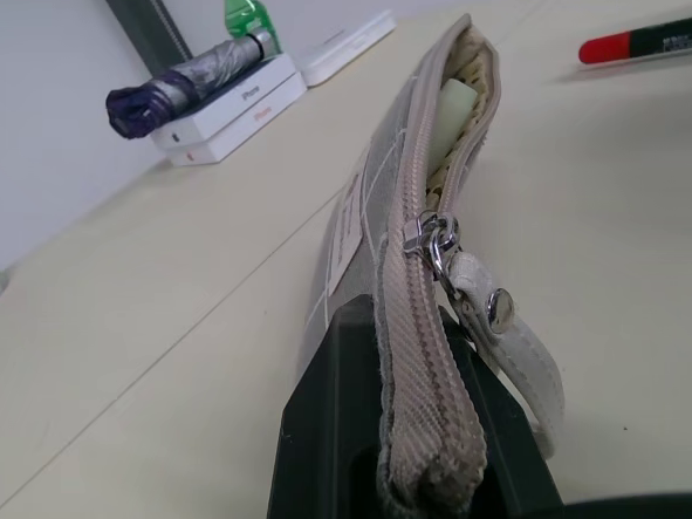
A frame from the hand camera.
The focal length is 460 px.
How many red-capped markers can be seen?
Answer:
Just one
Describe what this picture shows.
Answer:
A black gripper holds a greyish zippered pouch over a pale table, with a red-capped marker to the right and white iPhone boxes, a rolled-up dark and silver item and something green in the background.
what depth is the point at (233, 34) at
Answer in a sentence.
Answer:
Along the camera's viewing axis, the point at (233, 34) is 0.595 meters out.
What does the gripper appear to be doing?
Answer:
It seems to be gripping a partly open zippered pouch above or on a table.
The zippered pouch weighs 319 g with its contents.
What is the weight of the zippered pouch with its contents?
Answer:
319 g
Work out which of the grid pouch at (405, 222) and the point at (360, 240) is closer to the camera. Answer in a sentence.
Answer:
Of the two, the grid pouch at (405, 222) and the point at (360, 240), the one nearest the camera is the grid pouch at (405, 222).
